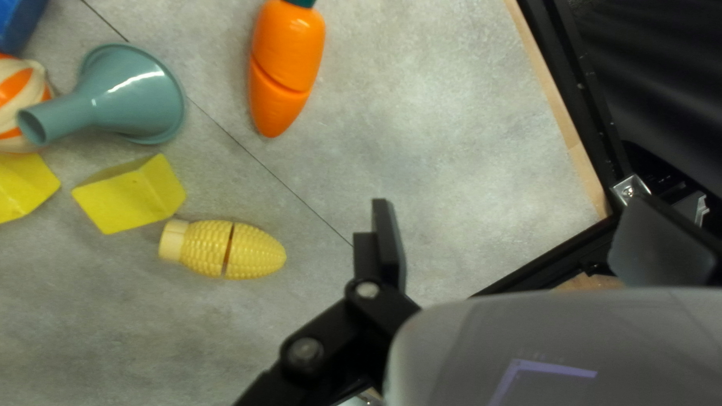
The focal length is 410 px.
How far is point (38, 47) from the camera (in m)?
0.201
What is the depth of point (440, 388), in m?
0.067
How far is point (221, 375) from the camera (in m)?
0.370
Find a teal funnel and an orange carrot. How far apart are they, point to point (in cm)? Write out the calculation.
Teal funnel: at (140, 94), depth ≈ 20.0 cm
Orange carrot: at (290, 49), depth ≈ 18.7 cm
Gap in the image plane ≈ 7.8 cm
Depth gap = 20.0 - 18.7 = 1.3 cm
Total distance = √(gap in the image plane² + depth gap²) = √(7.8² + 1.3²) = 7.9 cm
